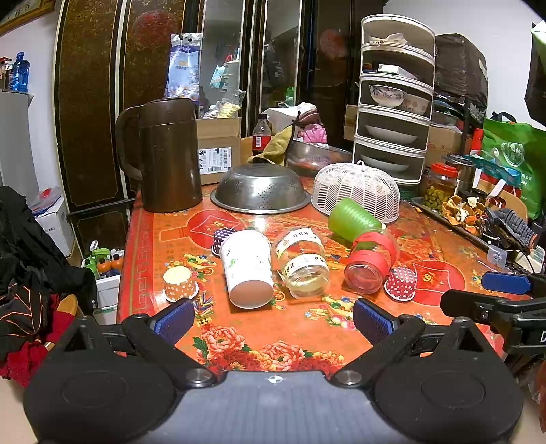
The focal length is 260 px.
- lens-to-point (236, 316) distance: 28.9 cm
- point (439, 70) depth: 75.2 cm
- depth reading for point (411, 201): 63.9 cm
- proximity winner point (371, 227) vs point (304, 146): Point (371, 227)
- closest between point (320, 183) and point (164, 83): Point (320, 183)
